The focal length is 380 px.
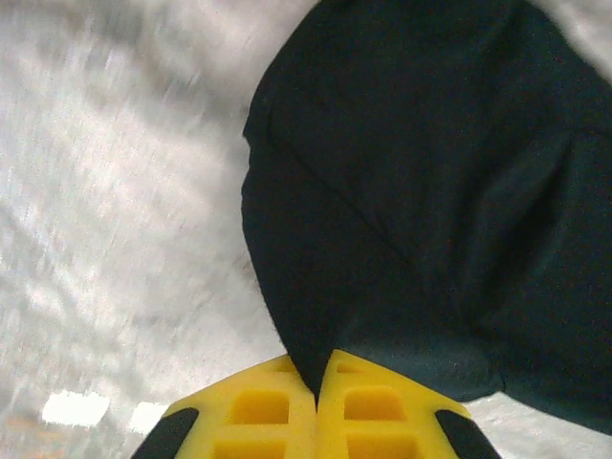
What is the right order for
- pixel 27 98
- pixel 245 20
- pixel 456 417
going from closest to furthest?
1. pixel 456 417
2. pixel 27 98
3. pixel 245 20

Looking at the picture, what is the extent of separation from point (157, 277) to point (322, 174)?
13.7cm

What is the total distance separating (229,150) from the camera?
281 millimetres

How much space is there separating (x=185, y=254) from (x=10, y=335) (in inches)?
4.59

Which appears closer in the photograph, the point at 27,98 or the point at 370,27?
the point at 27,98

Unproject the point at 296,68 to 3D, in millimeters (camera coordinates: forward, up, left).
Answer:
(283, 123, 10)

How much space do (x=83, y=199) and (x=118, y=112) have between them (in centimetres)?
6.4

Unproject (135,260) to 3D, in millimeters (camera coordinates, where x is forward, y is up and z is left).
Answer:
(258, -21, 121)

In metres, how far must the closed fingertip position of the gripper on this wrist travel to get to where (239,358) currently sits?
0.20

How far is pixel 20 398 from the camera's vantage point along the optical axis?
235 millimetres

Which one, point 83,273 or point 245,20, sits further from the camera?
point 245,20

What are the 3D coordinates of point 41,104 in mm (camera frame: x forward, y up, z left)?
(243, 82, 176)

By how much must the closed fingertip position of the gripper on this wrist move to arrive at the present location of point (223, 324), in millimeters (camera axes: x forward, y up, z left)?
(182, -34, 65)

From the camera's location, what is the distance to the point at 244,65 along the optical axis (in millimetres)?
286

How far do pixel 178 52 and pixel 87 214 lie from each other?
0.434ft

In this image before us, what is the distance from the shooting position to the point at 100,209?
0.25m

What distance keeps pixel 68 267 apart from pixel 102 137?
0.09 meters

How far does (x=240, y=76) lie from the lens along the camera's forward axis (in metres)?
0.28

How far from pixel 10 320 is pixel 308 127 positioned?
0.23m

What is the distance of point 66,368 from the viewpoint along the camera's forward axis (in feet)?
0.80

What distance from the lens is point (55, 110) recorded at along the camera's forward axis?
246 millimetres

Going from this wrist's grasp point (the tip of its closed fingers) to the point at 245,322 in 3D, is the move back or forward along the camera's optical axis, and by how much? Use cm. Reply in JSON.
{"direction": "forward", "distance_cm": 18.8}

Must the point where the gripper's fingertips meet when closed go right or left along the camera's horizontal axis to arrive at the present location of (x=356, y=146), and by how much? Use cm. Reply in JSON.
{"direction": "right", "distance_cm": 3.1}

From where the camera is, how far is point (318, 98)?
278 mm

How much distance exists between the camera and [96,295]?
0.819 feet

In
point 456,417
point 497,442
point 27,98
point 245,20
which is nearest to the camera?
point 456,417
